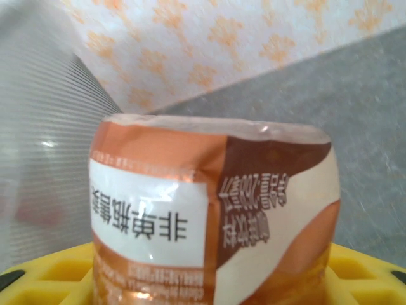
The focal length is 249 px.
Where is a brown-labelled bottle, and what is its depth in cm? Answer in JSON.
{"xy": [213, 210], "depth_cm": 4.8}
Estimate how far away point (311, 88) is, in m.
0.39
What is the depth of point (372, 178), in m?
0.27
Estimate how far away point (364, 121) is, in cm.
31.4
